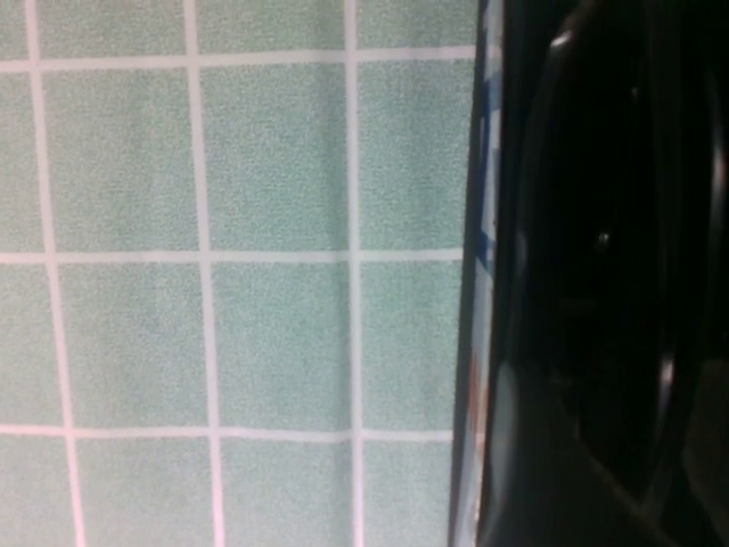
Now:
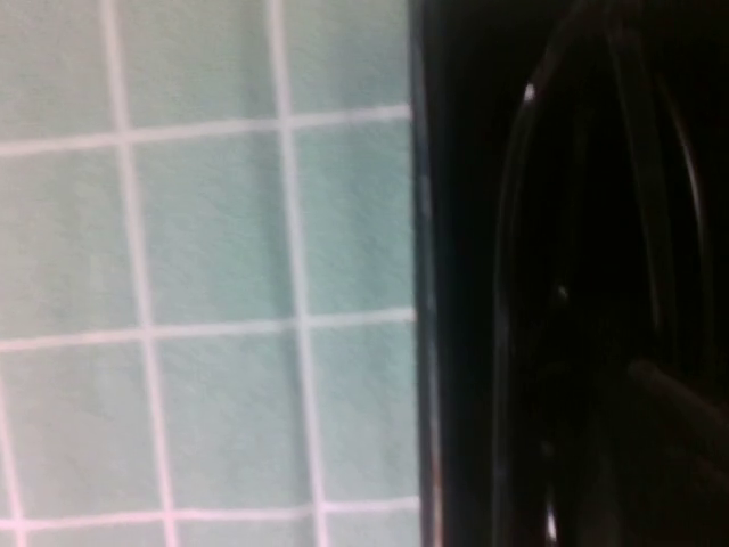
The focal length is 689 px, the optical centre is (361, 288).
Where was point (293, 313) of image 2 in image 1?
[346, 246]
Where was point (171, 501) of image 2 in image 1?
[217, 419]
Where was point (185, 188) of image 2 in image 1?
[249, 116]
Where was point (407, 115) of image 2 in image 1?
[470, 56]
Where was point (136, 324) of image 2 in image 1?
[195, 247]
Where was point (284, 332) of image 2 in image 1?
[336, 263]
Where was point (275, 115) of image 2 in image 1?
[342, 48]
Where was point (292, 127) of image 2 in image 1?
[357, 60]
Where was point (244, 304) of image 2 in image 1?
[299, 234]
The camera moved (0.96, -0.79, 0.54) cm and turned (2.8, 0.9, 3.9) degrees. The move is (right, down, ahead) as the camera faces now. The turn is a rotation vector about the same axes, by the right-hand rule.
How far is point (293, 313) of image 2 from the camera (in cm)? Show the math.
In image 1: (346, 246)
Lens distortion: small
Without the rotation = (346, 246) rotated by (-2.8, -0.9, -3.9) degrees = (334, 281)
Disparity in x = 334 - 293 = 41 px
Pixels from centre = 334 - 361 = -27 px
Depth = (focal length * move right - pixels from centre * move ahead) / disparity = (689 * 0.96 - (-27) * 0.54) / 41 = (661.44 - (-14.58)) / 41 = 676.02 / 41 = 16.5 cm
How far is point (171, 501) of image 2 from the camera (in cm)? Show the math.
In image 1: (217, 419)
Lens distortion: small
Without the rotation = (217, 419) rotated by (-2.8, -0.9, -3.9) degrees = (215, 465)
Disparity in x = 215 - 171 = 44 px
Pixels from centre = 215 - 361 = -146 px
Depth = (focal length * move right - pixels from centre * move ahead) / disparity = (689 * 0.96 - (-146) * 0.54) / 44 = (661.44 - (-78.84)) / 44 = 740.28 / 44 = 16.8 cm
